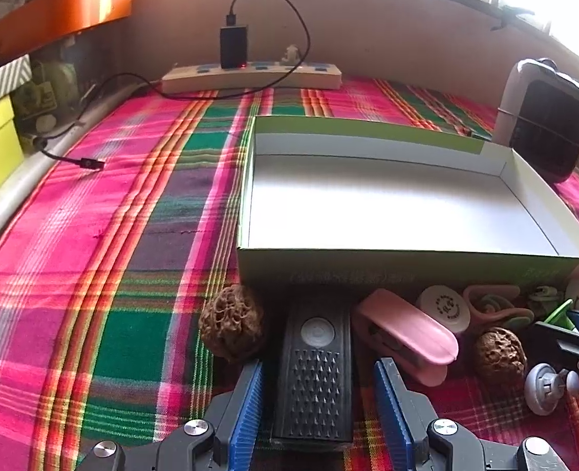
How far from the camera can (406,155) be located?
24.9 cm

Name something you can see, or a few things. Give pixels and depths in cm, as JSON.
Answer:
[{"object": "shallow box", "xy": [397, 266], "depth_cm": 12.8}, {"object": "plaid-covered counter", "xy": [115, 297], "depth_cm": 14.6}]

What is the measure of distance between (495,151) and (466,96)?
1.197 feet

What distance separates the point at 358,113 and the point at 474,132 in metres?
0.163

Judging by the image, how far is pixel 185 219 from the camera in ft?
0.623

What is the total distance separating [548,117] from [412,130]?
0.176m

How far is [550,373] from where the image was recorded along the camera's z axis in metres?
0.096

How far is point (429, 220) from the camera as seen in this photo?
19.7 cm

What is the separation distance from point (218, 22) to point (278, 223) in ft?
1.488

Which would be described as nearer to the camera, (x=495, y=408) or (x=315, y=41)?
(x=495, y=408)

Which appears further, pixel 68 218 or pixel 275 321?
pixel 68 218

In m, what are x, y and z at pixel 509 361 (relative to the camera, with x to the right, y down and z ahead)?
(0.091, 0.049, 0.100)

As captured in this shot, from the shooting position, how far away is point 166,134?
0.286 metres

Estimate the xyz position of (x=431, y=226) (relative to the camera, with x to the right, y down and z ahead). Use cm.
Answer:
(9.2, -0.8, 19.2)

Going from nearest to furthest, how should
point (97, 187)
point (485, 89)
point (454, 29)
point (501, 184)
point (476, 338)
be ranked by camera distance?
point (476, 338)
point (97, 187)
point (501, 184)
point (454, 29)
point (485, 89)

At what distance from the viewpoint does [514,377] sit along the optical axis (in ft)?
0.323

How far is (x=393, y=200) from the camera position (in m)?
0.210

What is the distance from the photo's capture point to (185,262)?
0.164 m
